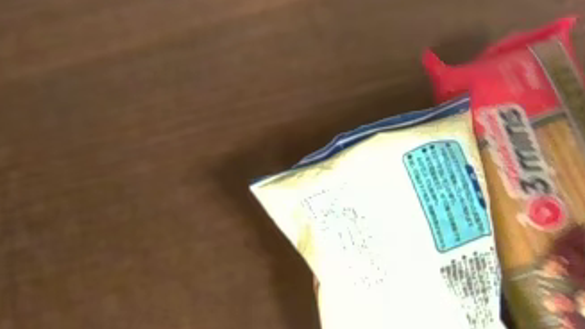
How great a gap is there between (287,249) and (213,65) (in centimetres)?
14.4

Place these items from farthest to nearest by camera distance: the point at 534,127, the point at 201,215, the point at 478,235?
the point at 201,215 → the point at 534,127 → the point at 478,235

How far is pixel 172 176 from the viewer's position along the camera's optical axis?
38.6 cm

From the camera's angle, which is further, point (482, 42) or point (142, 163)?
point (482, 42)

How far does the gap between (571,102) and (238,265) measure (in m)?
0.218

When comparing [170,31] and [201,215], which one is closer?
[201,215]

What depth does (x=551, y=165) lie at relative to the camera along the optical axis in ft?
1.130

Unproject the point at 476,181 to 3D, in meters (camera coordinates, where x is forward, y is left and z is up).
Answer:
(0.334, -0.099, -0.009)

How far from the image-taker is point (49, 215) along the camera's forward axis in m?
0.377

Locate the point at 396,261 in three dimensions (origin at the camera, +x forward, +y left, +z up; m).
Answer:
(0.326, -0.055, -0.053)

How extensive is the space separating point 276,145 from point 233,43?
8.6cm

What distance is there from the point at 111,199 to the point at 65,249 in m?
0.045

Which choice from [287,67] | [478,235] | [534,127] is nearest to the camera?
[478,235]

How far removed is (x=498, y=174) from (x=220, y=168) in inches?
6.62

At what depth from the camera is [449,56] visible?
0.413 meters

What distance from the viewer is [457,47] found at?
415mm

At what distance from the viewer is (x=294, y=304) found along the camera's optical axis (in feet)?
1.166

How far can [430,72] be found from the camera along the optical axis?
0.388 metres

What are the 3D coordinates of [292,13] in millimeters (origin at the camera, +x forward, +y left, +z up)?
(429, 1, 110)

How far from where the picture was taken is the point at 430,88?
15.95 inches

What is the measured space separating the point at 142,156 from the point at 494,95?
226mm

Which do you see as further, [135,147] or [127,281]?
[135,147]

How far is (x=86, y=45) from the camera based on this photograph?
42.4 cm
